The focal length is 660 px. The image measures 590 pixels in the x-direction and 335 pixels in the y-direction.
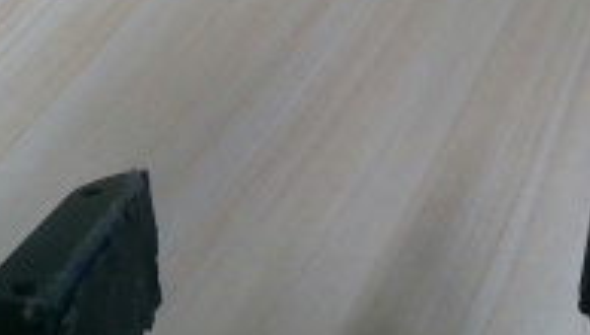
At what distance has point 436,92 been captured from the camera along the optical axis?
0.16 metres

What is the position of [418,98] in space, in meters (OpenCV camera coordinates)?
(0.030, -0.017, 0.162)

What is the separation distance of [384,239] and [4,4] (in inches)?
4.31

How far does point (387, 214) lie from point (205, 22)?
6.7cm

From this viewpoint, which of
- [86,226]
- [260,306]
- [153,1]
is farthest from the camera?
[153,1]

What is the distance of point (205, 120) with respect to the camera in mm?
156

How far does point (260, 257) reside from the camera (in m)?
0.14

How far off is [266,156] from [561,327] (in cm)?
7.5

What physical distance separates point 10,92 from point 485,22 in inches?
4.72

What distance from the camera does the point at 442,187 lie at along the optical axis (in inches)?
6.01

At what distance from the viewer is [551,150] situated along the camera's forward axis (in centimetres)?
15.9

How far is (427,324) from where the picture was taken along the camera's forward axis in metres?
0.14

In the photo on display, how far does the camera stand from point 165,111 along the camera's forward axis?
0.512 ft

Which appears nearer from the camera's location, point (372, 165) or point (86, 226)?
point (86, 226)

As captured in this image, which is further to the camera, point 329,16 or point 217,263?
point 329,16

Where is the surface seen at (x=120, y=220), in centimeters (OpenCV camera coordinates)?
(-2.1, 0.6, 7.9)

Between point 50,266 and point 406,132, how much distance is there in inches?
4.19

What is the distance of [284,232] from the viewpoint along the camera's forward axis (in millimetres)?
145

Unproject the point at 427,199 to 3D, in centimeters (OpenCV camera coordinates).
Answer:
(3.0, 0.7, 15.1)

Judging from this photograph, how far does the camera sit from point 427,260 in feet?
0.47

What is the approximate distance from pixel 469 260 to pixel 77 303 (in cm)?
10.0

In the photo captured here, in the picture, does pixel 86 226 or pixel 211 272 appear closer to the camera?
pixel 86 226

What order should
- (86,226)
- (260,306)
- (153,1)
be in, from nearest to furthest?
(86,226) → (260,306) → (153,1)
